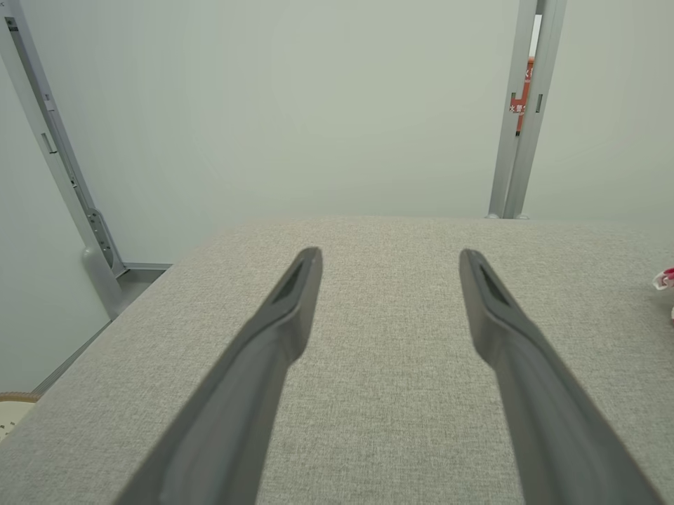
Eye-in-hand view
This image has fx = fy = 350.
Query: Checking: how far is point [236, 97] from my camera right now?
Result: 71.3 centimetres from the camera.
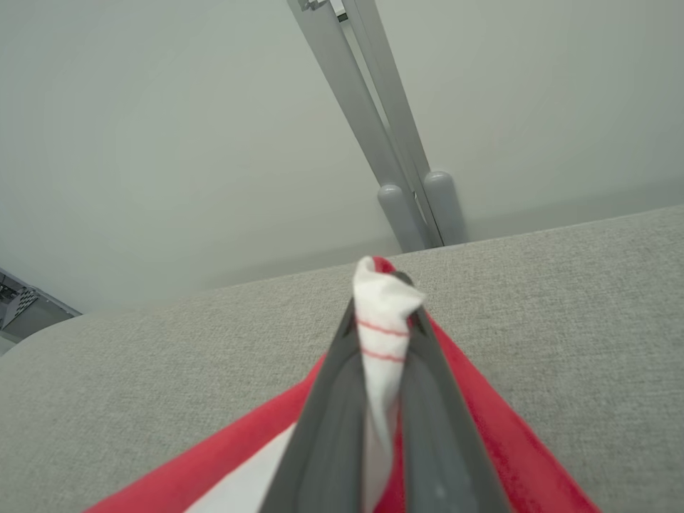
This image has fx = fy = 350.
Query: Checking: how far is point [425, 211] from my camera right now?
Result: 52.0 centimetres from the camera.
